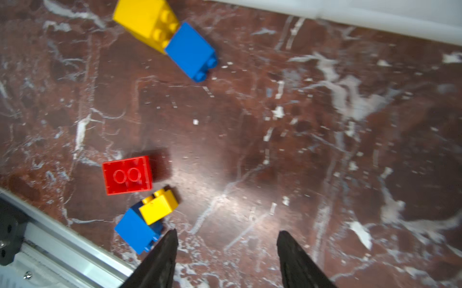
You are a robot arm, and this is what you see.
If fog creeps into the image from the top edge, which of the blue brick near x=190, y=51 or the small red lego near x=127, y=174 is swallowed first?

the blue brick

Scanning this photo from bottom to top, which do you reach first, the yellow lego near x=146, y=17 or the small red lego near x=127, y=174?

the small red lego

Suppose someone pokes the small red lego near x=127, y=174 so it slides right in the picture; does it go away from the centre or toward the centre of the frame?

toward the centre

